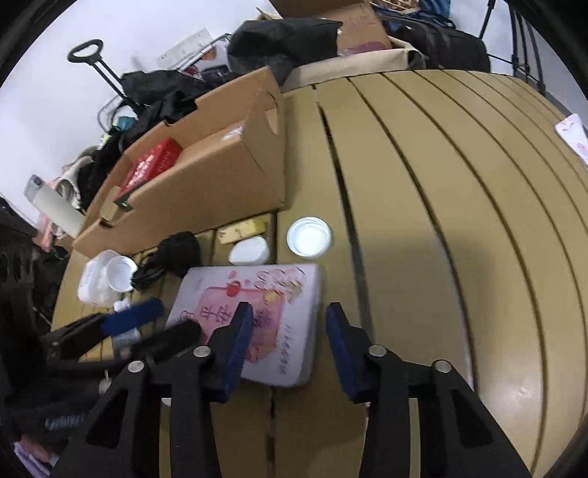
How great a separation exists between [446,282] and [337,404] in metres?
0.09

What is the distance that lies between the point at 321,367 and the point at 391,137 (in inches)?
7.95

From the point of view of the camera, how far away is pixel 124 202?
0.29 metres

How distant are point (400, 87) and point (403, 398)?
33.9 centimetres

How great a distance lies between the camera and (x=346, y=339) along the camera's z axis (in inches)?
3.40

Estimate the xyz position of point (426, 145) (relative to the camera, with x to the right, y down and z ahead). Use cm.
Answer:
(11.9, -8.5, 17.0)

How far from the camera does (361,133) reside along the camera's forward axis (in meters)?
0.20

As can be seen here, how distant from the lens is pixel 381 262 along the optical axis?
0.437 feet

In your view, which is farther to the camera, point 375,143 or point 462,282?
point 375,143

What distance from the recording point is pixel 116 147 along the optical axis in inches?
22.55

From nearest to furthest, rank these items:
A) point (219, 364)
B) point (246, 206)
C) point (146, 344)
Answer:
point (219, 364), point (146, 344), point (246, 206)

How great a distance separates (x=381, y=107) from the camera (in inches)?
8.75

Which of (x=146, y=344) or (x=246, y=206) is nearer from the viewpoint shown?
(x=146, y=344)

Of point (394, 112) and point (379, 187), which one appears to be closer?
point (379, 187)

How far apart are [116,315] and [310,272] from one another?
15.0cm

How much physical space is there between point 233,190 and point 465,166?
187 mm

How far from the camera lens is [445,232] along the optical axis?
12.6 cm

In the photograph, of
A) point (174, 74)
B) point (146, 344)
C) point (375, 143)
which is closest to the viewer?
point (146, 344)

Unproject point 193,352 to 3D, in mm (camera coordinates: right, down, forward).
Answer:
(-38, 42, 72)

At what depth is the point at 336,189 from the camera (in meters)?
0.18

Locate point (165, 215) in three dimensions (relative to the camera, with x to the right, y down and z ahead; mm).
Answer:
(-111, -22, 176)

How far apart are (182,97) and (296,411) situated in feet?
2.10

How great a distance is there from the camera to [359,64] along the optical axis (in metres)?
0.31
